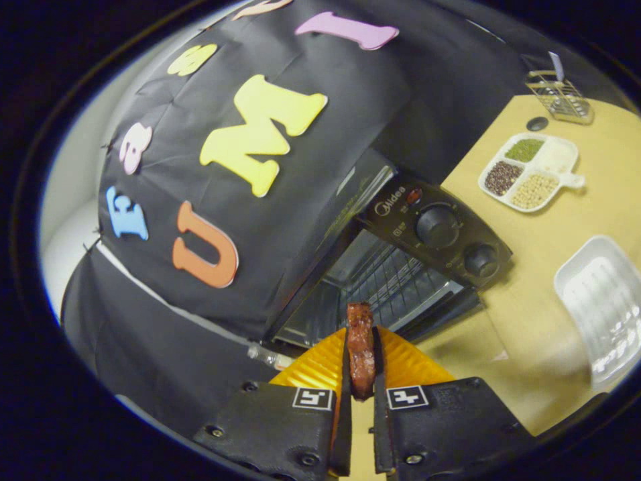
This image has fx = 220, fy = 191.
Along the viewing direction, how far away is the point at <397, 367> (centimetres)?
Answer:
around 8.3 cm
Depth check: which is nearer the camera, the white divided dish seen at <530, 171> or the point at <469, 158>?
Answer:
the white divided dish seen at <530, 171>
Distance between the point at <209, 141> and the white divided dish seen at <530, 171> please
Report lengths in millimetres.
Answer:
around 797 mm
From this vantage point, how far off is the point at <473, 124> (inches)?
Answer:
around 15.5 in
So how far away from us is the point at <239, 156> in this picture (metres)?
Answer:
around 0.559 m
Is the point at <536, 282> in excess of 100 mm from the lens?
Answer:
yes
